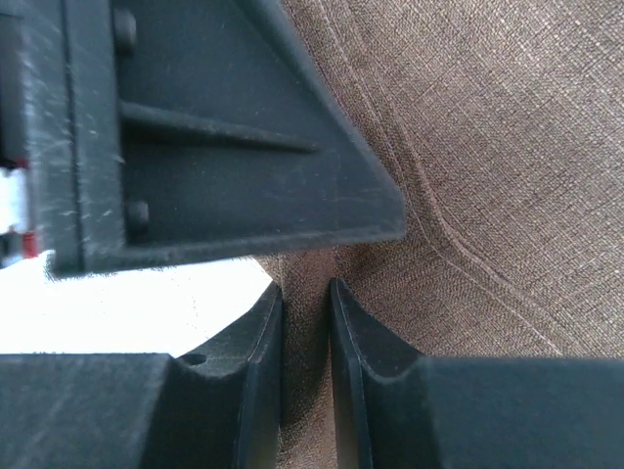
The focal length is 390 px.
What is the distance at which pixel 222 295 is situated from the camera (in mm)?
177

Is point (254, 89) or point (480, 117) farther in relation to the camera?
point (480, 117)

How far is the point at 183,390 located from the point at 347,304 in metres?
0.084

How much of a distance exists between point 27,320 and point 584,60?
306mm

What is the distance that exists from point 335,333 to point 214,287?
0.332ft

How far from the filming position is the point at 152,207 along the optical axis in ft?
0.236

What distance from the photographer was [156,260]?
6.3 cm

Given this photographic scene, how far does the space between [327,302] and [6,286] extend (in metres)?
0.238

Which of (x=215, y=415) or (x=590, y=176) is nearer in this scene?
(x=215, y=415)

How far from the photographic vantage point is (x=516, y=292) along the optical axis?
0.410ft

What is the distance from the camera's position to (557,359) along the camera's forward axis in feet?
0.113

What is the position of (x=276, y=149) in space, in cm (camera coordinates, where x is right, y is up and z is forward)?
(-0.8, 1.9, 8.5)

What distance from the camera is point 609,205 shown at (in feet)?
0.378

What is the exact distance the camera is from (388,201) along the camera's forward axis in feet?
0.342

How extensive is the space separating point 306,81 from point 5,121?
0.064m

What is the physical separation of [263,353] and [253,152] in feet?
0.138

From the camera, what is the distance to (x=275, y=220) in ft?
0.282

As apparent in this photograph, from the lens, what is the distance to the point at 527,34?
0.389 feet

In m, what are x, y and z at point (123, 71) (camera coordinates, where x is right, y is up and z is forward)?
(-0.034, 0.029, 0.068)

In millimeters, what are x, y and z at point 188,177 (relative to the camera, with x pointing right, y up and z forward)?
(-24, 11, 76)

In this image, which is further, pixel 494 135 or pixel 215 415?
pixel 494 135

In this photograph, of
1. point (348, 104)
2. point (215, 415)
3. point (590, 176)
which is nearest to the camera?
point (215, 415)

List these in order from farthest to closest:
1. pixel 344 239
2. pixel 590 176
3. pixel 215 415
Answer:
1. pixel 590 176
2. pixel 344 239
3. pixel 215 415
